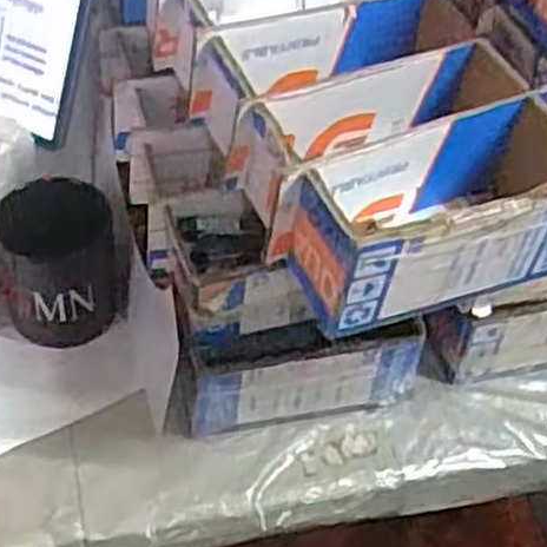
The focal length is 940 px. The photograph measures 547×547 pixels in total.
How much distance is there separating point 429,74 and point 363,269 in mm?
170

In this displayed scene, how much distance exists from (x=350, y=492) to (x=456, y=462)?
7.7cm

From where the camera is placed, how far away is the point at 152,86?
0.64m

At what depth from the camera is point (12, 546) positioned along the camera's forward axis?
0.58 metres

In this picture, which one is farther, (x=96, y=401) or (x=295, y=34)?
(x=96, y=401)

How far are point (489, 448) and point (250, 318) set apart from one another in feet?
0.66

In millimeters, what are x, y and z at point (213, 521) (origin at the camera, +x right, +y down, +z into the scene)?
(-39, 160, 612)

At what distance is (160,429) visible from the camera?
2.140 ft

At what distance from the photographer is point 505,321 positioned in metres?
0.65

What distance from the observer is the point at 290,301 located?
0.57 metres

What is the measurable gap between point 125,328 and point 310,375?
0.502 feet

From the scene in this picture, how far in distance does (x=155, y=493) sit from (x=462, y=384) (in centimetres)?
23.4

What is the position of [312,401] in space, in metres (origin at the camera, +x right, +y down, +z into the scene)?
(0.027, 0.087, 0.643)

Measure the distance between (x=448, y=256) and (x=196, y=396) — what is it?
0.685ft

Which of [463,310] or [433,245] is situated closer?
[433,245]

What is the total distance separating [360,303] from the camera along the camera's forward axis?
48.0 cm

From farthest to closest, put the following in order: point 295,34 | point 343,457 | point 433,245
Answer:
1. point 343,457
2. point 295,34
3. point 433,245

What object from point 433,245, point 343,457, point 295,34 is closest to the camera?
point 433,245

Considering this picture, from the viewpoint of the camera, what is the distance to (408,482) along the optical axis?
2.104 ft

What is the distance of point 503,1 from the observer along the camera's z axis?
0.59m

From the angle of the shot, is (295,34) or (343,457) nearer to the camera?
(295,34)

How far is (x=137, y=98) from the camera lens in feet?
2.14

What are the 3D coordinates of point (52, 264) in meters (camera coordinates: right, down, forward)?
(-0.146, -0.006, 0.617)
